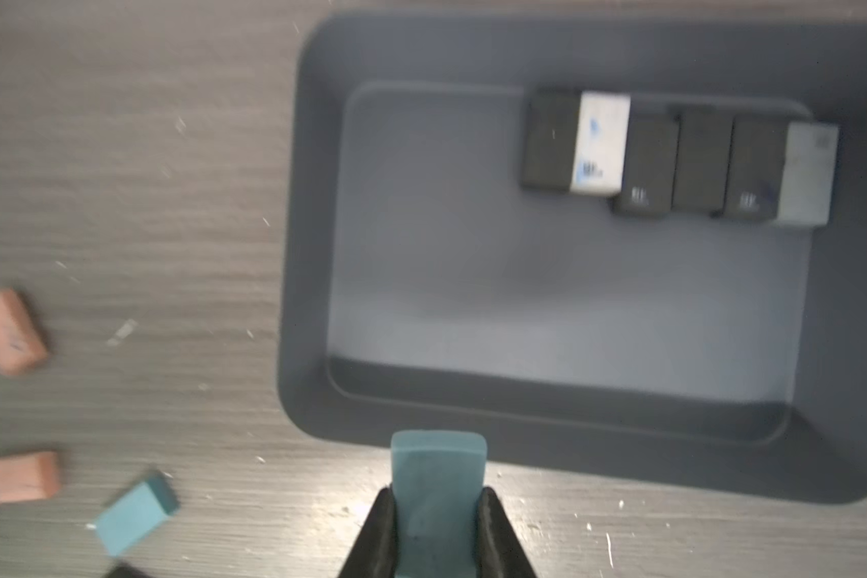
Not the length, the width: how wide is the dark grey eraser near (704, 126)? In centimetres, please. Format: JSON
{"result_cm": 2.4}
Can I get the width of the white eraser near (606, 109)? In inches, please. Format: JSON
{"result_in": 1.0}
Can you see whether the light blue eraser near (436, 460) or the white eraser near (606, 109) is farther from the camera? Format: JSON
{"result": "white eraser"}
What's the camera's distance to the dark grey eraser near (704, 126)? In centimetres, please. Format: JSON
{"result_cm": 16.8}
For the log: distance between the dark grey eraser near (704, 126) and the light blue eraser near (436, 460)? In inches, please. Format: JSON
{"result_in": 7.7}
